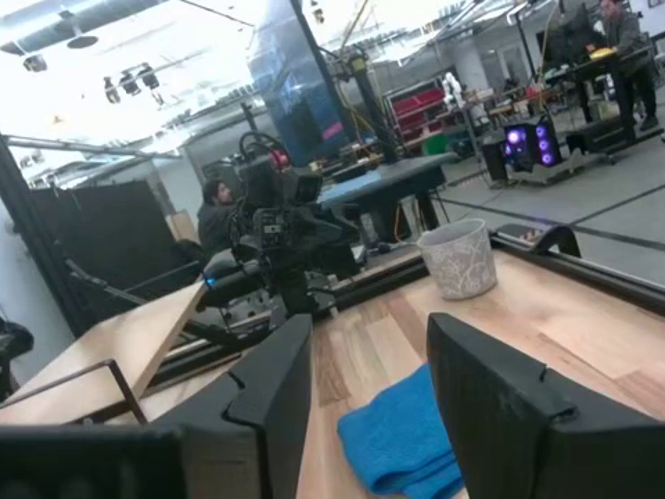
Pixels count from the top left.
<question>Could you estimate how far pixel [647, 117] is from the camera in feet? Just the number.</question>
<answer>14.3</answer>
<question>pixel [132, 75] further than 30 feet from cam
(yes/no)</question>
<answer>no</answer>
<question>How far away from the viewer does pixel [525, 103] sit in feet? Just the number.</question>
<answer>15.4</answer>
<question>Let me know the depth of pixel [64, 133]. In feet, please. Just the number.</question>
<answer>13.7</answer>
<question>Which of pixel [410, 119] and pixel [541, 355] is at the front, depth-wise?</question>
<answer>pixel [541, 355]</answer>
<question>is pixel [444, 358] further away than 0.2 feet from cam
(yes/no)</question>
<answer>yes</answer>
